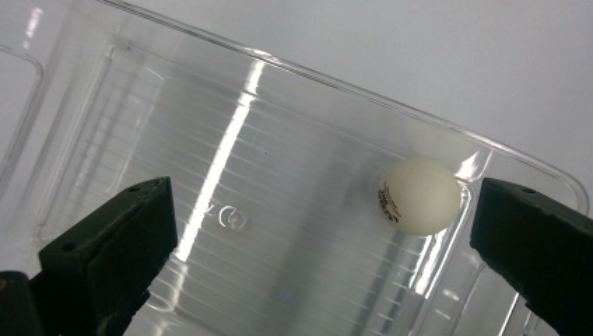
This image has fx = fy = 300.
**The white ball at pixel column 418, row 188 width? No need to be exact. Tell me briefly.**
About 0.04 m across.

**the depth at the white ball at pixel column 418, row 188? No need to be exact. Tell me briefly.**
Approximately 0.14 m.

